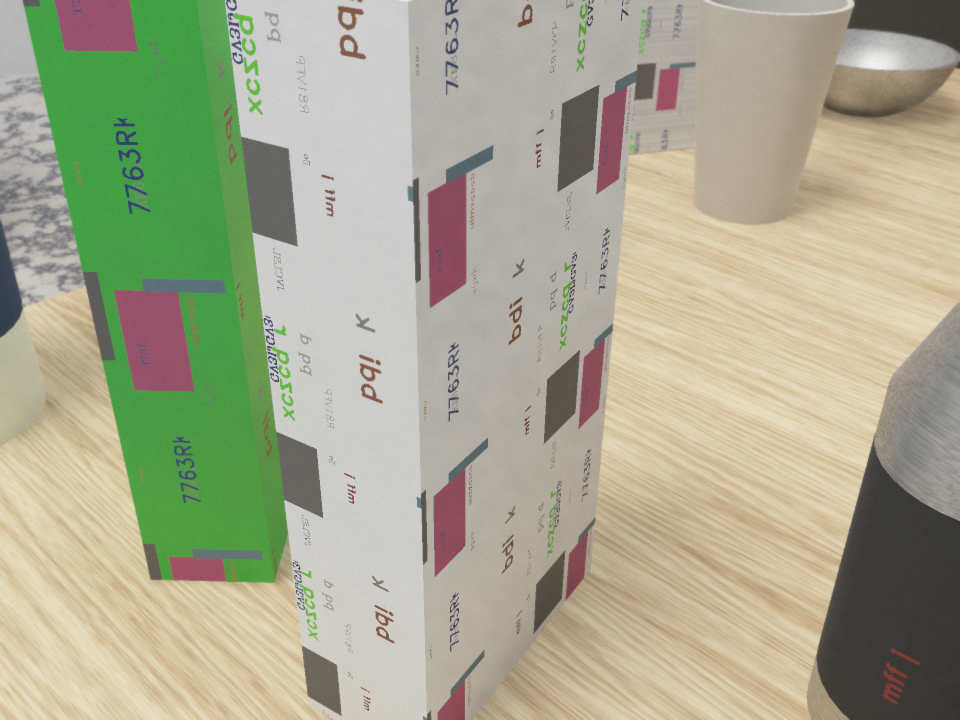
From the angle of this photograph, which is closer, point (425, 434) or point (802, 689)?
point (425, 434)

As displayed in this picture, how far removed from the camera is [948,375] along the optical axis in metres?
0.203

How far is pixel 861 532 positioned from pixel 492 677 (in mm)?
103

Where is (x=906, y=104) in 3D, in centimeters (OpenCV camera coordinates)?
(29.8, -17.8, 69.2)

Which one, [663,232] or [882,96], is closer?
[663,232]

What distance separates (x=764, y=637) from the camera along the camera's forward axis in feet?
0.953

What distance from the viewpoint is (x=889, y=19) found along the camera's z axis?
0.853m

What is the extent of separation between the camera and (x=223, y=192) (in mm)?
241

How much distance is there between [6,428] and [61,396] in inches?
1.25

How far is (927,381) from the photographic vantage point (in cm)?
20.7

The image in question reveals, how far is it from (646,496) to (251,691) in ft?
0.485

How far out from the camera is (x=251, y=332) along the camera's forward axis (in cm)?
27.1

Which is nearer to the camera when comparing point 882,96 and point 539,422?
point 539,422

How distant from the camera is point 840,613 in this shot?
0.803 ft

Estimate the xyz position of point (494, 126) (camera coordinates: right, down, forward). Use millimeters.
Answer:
(3, -43, 184)

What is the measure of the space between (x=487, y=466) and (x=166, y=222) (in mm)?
100

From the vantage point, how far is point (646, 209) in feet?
1.851

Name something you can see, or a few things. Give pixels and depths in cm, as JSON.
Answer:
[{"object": "cup", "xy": [760, 101], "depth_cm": 50.5}]
